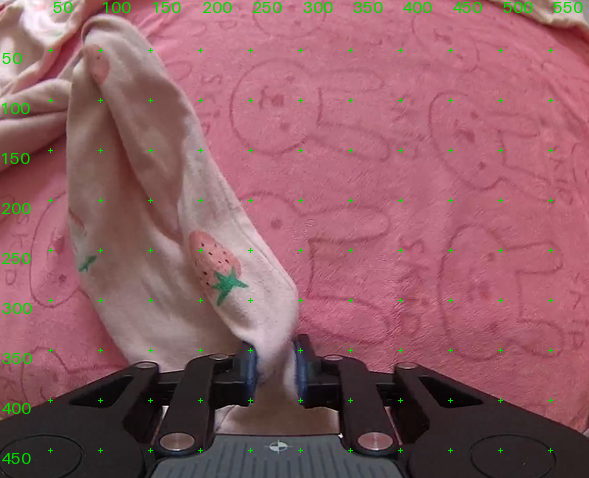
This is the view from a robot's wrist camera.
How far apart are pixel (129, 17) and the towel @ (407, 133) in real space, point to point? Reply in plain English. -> Measured point to point, pixel (129, 17) and the towel @ (407, 133) are 26.1 cm apart.
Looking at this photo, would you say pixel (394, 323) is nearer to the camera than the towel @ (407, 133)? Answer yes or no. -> Yes
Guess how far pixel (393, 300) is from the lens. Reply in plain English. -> Measured from the camera, pixel (393, 300) is 17.4 cm away.
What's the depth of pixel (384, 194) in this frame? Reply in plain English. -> Judging by eye, pixel (384, 194) is 19.0 cm from the camera.
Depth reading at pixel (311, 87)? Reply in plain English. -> Relative to the camera, pixel (311, 87) sits at a depth of 20.9 cm.
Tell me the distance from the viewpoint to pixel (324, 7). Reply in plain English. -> The distance between the lens and pixel (324, 7) is 23.1 cm.
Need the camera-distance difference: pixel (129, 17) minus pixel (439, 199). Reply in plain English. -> Measured from the camera, pixel (129, 17) sits behind pixel (439, 199) by 4.3 cm.
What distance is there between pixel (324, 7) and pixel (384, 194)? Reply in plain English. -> A string stretched from pixel (324, 7) to pixel (384, 194) would measure 17.3 cm.
